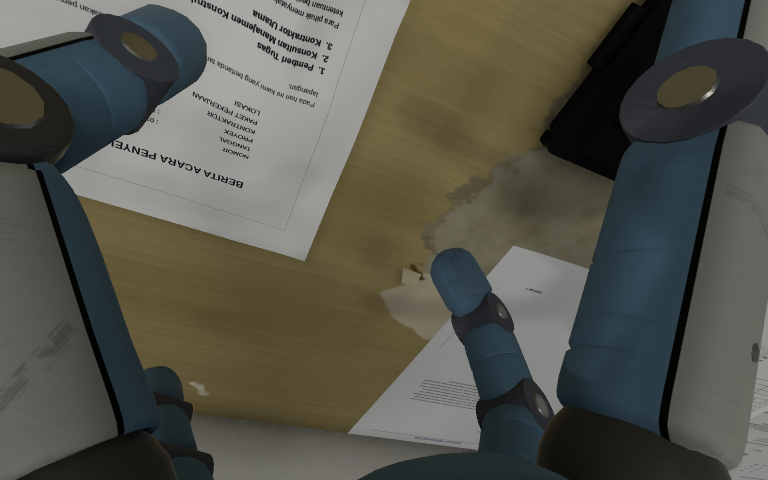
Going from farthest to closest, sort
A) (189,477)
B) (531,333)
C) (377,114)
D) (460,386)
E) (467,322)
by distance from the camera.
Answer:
(460,386)
(531,333)
(377,114)
(467,322)
(189,477)

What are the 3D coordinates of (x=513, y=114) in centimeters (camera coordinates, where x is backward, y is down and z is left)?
(-21.6, -6.3, -6.5)

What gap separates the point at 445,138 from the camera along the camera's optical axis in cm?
22.3

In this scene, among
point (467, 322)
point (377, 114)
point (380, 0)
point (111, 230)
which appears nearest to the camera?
point (467, 322)

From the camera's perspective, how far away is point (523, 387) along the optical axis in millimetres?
128

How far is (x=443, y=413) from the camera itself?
44.0 cm

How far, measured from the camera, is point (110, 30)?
0.079 meters

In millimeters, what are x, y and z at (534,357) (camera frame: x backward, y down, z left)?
(-376, 103, -132)

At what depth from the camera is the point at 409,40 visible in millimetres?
189

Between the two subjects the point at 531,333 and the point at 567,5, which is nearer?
the point at 567,5

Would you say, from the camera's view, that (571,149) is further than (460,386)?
No

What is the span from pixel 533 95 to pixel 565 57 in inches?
0.82

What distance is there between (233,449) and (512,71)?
39.5 centimetres

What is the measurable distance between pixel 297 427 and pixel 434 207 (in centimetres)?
30.7

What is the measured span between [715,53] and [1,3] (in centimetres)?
23.4

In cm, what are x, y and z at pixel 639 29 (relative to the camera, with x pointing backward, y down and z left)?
(-18.1, -8.9, -10.7)

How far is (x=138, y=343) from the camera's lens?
326mm

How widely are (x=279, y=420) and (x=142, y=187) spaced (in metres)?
0.291

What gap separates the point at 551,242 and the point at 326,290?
15.4 cm

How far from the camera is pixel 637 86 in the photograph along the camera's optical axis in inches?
2.55

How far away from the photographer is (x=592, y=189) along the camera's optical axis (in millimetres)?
253

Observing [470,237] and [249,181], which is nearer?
[249,181]

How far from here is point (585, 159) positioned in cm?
22.4
